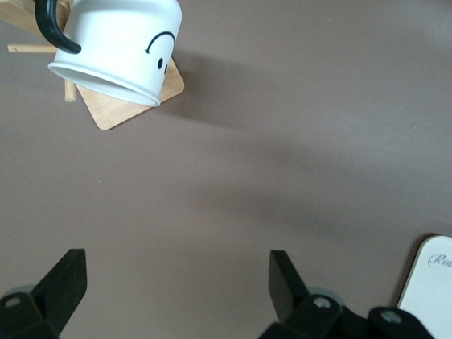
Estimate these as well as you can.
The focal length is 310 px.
Q: Which way is the cup from the hand, and how far along each of the hand's axes?
A: 4.9 cm left; 13.5 cm up; 7.7 cm forward.
